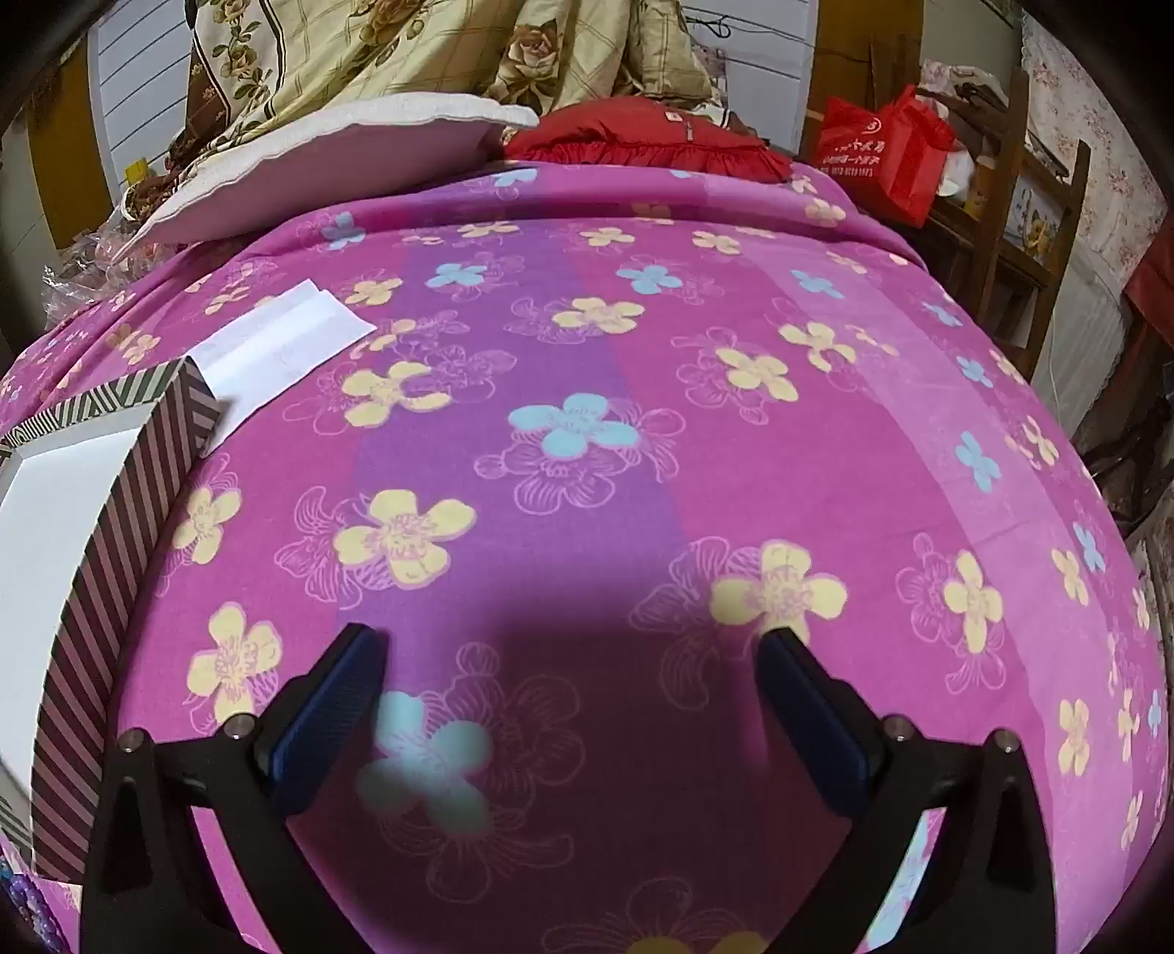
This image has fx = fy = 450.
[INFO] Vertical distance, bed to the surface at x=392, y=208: 2.3 cm
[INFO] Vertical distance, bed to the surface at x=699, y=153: 4.4 cm
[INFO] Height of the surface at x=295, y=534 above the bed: 0.0 cm
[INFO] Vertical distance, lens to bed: 11.6 cm
